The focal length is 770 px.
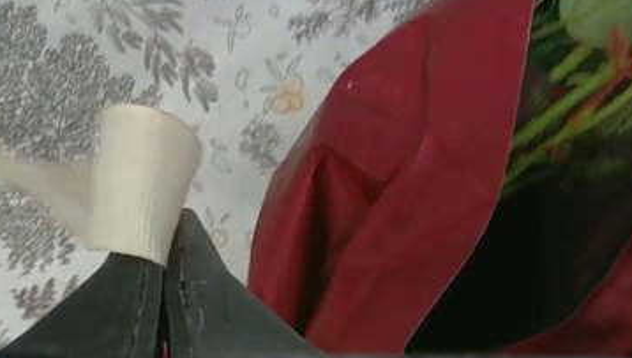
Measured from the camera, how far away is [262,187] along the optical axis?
12.57 inches

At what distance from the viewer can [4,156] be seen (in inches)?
13.72

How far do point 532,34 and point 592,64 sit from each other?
0.062 ft

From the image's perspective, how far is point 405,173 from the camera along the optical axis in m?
0.215

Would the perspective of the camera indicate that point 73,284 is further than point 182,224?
Yes

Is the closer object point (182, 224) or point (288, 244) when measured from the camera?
point (182, 224)

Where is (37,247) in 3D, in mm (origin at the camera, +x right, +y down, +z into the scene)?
(-126, 32, 333)

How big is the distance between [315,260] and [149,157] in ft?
0.406

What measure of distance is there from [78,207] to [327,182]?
0.148 meters

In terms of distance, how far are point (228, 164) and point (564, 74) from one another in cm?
14.1

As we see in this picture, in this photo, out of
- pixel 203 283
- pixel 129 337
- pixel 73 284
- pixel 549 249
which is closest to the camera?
pixel 129 337

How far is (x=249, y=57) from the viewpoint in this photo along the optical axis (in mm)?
335

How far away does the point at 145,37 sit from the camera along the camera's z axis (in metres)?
0.348

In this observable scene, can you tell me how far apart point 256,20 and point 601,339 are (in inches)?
7.57

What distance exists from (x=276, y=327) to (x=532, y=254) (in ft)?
0.516

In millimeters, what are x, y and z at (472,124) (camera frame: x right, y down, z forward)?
(41, -15, 216)

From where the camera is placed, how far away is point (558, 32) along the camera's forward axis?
0.788ft

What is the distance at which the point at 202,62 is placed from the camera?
33.9 centimetres

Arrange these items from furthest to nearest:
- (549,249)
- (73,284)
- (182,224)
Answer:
1. (73,284)
2. (549,249)
3. (182,224)

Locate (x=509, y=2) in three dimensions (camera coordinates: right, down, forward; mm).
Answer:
(55, -52, 234)

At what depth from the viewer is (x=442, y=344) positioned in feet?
0.757

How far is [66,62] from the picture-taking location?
35.4 centimetres

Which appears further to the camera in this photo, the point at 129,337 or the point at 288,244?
the point at 288,244
